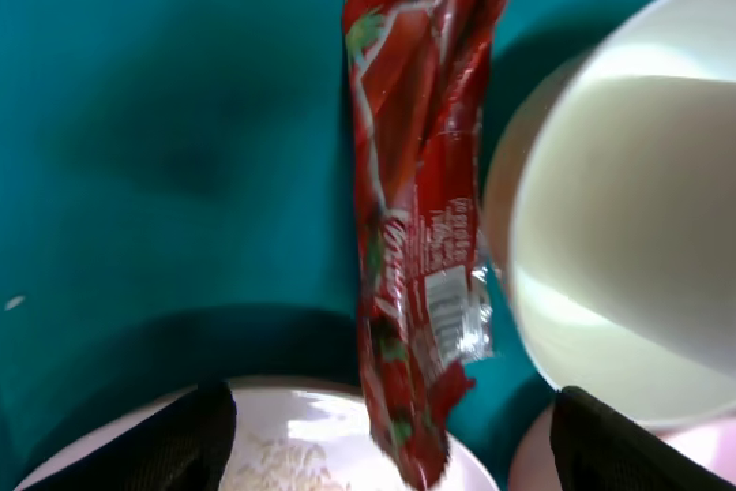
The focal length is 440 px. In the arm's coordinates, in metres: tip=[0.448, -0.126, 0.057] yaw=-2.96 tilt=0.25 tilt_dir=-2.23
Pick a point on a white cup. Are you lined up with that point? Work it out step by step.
White cup: at (667, 220)
Spot straight below the gripper: (380, 367)
Error right in the picture ≈ 0.052 m
Error up in the picture ≈ 0.040 m
Picture right, in the arm's axes = (cos(yaw), sin(yaw)) = (cos(-2.96), sin(-2.96)) = (-0.984, -0.181)
Picture up, in the arm's axes = (-sin(yaw), cos(yaw)) = (0.181, -0.984)
Move = error right × picture right + error up × picture up = 0.052 × (-0.984, -0.181) + 0.040 × (0.181, -0.984) = (-0.044, -0.049) m
Target = tip + move = (0.448, -0.126) + (-0.044, -0.049) = (0.404, -0.175) m
Distance to move = √((-0.044)² + (-0.049)²) = 0.066 m
Lined up (within 0.02 m)? 0.066 ≥ 0.02, so no
